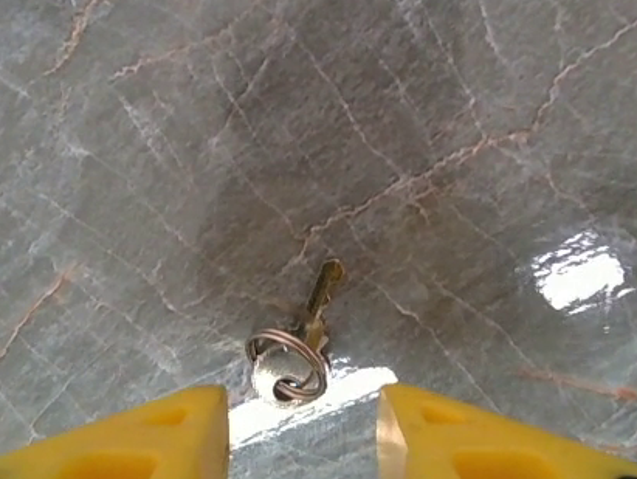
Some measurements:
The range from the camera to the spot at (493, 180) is 3.9 in.
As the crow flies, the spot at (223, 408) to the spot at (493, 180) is 2.2 in.
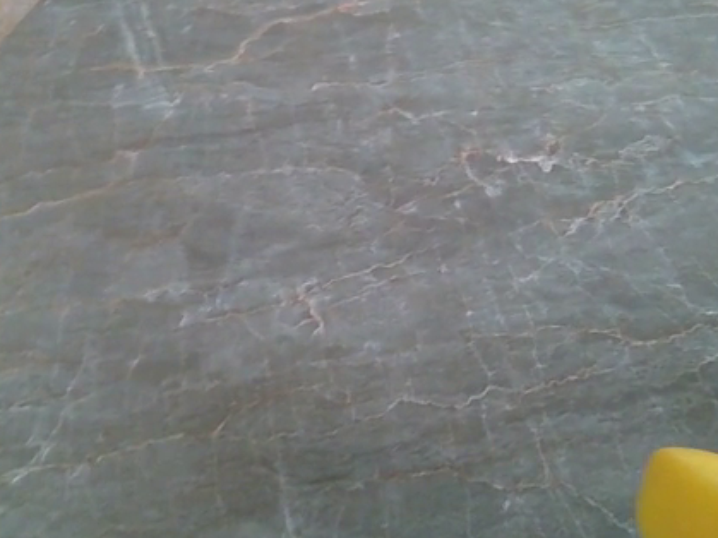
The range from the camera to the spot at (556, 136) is 11.0 in.
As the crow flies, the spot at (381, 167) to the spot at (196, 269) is 3.4 in.
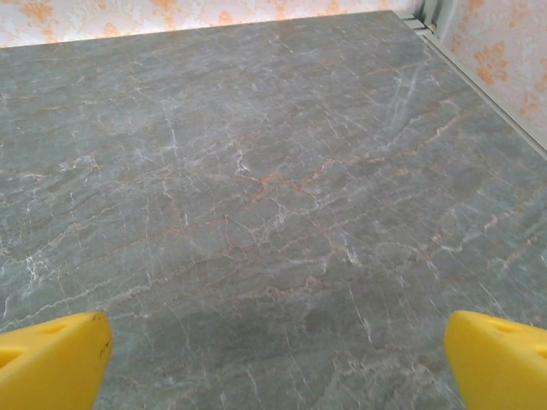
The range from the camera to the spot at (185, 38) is 14.8 in.
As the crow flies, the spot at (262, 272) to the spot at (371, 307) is 2.4 in.
